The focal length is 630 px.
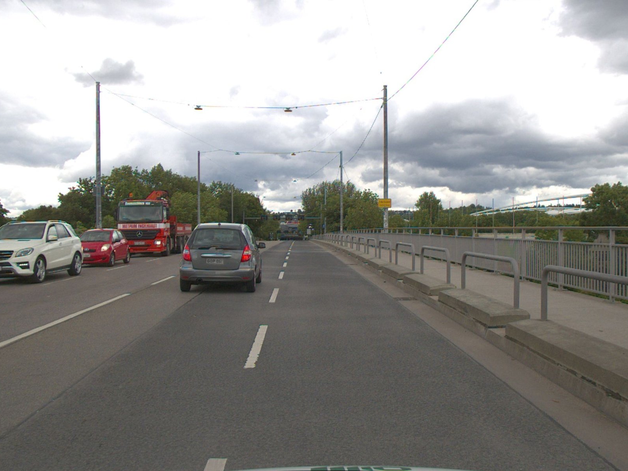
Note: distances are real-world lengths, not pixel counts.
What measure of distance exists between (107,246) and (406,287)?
48.2 ft

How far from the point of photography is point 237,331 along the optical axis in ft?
31.8

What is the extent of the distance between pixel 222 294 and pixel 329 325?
500 cm

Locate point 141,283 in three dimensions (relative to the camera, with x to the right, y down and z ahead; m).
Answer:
(-4.83, 1.30, 17.91)

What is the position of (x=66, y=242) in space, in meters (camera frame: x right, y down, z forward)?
(-7.84, 0.21, 20.23)

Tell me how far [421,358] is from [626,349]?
231cm

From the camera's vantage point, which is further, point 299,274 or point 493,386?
point 299,274

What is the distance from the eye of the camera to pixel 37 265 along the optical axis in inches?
711

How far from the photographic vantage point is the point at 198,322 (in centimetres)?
1062

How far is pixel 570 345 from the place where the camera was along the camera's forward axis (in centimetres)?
675

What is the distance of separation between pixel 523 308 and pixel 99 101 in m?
38.6

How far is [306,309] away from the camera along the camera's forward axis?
12202mm

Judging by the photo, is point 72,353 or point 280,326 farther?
point 280,326

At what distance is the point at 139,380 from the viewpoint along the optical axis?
6.48 m

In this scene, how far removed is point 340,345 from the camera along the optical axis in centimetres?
855

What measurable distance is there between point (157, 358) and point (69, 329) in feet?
8.50

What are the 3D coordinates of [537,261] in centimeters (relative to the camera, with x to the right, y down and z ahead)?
(537, 61, 1513)

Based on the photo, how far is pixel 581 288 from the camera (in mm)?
12522

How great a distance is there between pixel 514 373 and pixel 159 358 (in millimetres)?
4093

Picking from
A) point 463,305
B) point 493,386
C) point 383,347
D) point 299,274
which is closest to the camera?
point 493,386

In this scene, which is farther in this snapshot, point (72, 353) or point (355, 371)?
point (72, 353)

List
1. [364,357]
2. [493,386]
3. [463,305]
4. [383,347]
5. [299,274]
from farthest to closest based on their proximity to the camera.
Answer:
[299,274], [463,305], [383,347], [364,357], [493,386]

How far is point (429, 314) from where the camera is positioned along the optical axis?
38.1 ft
